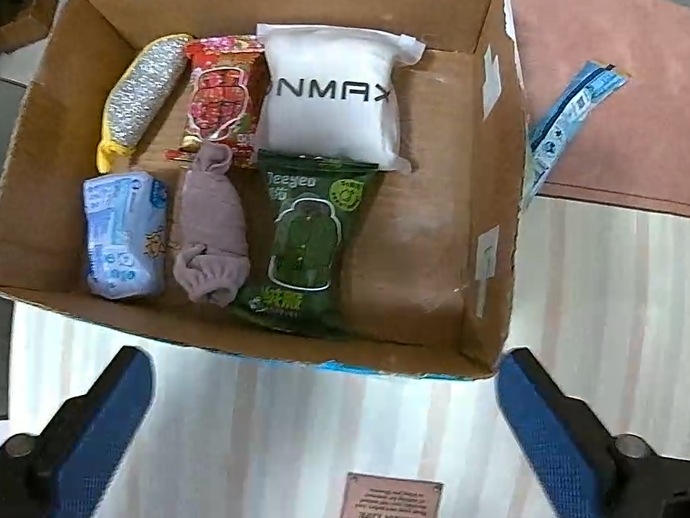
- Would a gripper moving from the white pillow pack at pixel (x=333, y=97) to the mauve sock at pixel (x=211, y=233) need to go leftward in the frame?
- yes
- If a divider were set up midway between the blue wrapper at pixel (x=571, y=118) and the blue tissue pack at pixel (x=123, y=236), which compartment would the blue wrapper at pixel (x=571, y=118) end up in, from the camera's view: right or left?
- right
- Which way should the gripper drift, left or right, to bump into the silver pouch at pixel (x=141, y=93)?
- left
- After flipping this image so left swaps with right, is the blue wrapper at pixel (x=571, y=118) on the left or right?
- left
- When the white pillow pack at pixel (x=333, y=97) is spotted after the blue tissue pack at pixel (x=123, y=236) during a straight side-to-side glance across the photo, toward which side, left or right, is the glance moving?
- right
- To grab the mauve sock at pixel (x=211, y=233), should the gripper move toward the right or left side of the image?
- left
